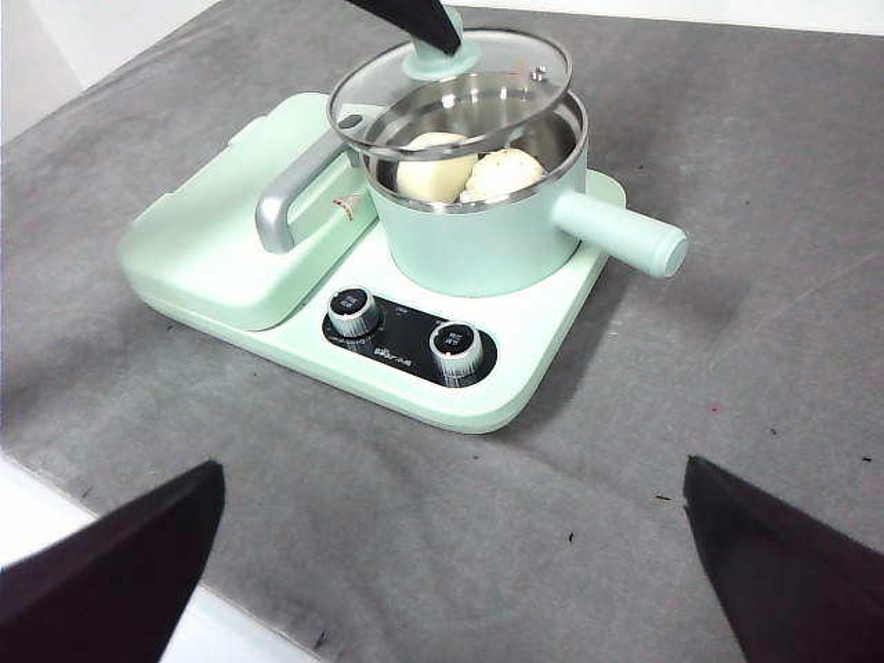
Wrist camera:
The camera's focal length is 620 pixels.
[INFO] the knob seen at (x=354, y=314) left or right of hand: left
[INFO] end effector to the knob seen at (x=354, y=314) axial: 29.7 centimeters
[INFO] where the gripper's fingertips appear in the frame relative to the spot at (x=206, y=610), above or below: above
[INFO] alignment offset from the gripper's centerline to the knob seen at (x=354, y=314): 6.8 centimeters to the left / 7.2 centimeters down
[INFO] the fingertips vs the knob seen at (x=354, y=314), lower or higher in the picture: lower
